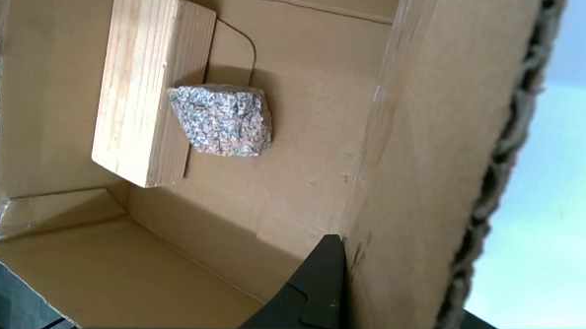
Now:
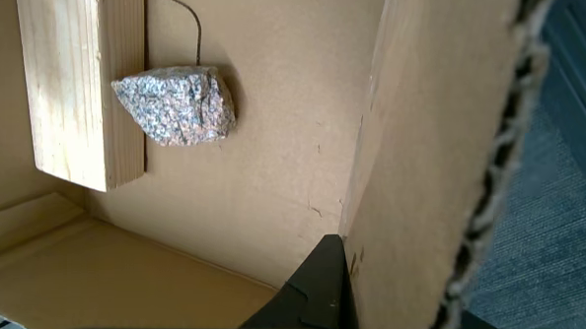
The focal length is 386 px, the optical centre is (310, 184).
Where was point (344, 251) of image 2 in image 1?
on the gripper
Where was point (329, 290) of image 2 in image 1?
on the gripper
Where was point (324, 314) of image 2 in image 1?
on the gripper
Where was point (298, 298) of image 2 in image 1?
on the gripper
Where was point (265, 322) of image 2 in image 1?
on the gripper
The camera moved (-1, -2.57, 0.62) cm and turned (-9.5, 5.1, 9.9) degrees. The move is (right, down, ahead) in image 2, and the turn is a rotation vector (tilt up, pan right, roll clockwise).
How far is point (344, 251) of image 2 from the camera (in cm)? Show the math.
Match in image 1: it moves with the camera, so can't triangulate
Depth ~ 9.5 cm
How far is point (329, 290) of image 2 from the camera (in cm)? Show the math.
Match in image 1: it moves with the camera, so can't triangulate
Depth ~ 7.1 cm
